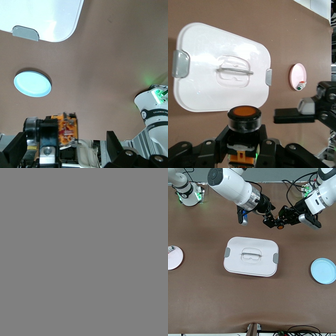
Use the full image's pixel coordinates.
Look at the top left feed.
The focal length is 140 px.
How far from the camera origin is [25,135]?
141 millimetres

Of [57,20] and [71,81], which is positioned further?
[71,81]

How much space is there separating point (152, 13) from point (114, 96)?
17.42 inches

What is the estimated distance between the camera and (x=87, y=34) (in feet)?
1.656

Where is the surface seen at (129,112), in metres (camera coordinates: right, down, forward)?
(0.297, 0.186, 0.909)

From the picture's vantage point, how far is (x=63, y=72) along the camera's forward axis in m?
0.638

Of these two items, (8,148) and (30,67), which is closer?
(8,148)

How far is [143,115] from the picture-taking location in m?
0.702

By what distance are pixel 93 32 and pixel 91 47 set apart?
0.063 meters

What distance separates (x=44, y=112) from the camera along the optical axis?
887mm

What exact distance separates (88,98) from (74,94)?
0.090 m

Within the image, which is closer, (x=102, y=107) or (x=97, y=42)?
(x=97, y=42)

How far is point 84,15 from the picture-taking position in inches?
17.93

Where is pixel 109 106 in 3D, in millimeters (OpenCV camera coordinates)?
(156, 138, 851)

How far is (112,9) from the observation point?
446 mm

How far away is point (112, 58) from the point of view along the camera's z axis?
589 mm

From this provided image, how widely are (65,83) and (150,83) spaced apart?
1.435 feet

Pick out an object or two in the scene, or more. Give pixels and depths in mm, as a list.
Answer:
- switch (65, 130): 188 mm
